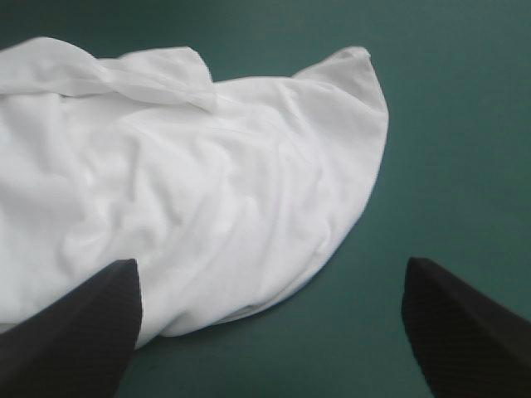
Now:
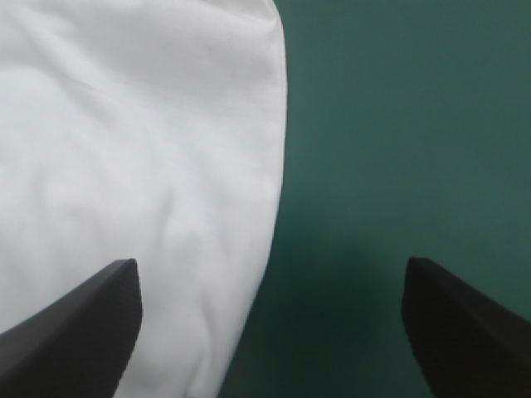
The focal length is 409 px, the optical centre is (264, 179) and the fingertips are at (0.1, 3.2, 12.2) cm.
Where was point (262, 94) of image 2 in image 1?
[373, 141]
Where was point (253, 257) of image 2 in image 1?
[355, 205]
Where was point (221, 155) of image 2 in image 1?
[347, 161]
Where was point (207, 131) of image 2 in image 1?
[342, 151]
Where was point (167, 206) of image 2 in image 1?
[320, 173]
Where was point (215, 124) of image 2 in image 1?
[347, 149]
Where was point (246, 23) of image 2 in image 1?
[373, 110]
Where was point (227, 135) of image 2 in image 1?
[352, 154]
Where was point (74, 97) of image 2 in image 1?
[286, 122]
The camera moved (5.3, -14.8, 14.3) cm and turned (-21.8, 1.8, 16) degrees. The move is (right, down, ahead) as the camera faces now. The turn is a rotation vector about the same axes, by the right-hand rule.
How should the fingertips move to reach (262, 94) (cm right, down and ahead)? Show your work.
Match in image 1: (373, 141)
Lens distortion: small
Corrected for the turn = (373, 141) rotated by (21.8, -1.8, -16) degrees = (333, -60)
Parallax in y = -60 - 94 = -154 px
Pixels from centre = -60 - 179 = -239 px
Depth = (focal length * move down - pixels from centre * move ahead) / parallax = (409 * (-14.8) - (-239) * 14.3) / (-154) = (-6053.2 - (-3417.7)) / (-154) = -2635.5 / (-154) = 17.1 cm
Right of the camera = (x - centre x) * depth / focal length = (262 - 264) * 17.1 / 409 = -0.1 cm
Down from the camera = (y - centre y) * depth / focal length = (94 - 179) * 17.1 / 409 = -3.6 cm
From the fingertips = (right, down, depth) - fingertips = (-0.1, -3.6, 17.1) - (0.1, 3.2, 12.2) = (-0.2, -6.8, 4.9) cm
Between the fingers? no
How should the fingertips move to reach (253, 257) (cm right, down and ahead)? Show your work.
Match in image 1: (355, 205)
Lens distortion: small
Corrected for the turn = (355, 205) rotated by (21.8, -1.8, -16) degrees = (328, 21)
Parallax in y = 21 - 257 = -236 px
Pixels from centre = 21 - 179 = -158 px
Depth = (focal length * move down - pixels from centre * move ahead) / parallax = (409 * (-14.8) - (-158) * 14.3) / (-236) = (-6053.2 - (-2259.4)) / (-236) = -3793.8 / (-236) = 16.1 cm
Right of the camera = (x - centre x) * depth / focal length = (253 - 264) * 16.1 / 409 = -0.4 cm
Down from the camera = (y - centre y) * depth / focal length = (257 - 179) * 16.1 / 409 = 3.1 cm
From the fingertips = (right, down, depth) - fingertips = (-0.4, 3.1, 16.1) - (0.1, 3.2, 12.2) = (-0.5, -0.1, 3.9) cm
Between the fingers? no
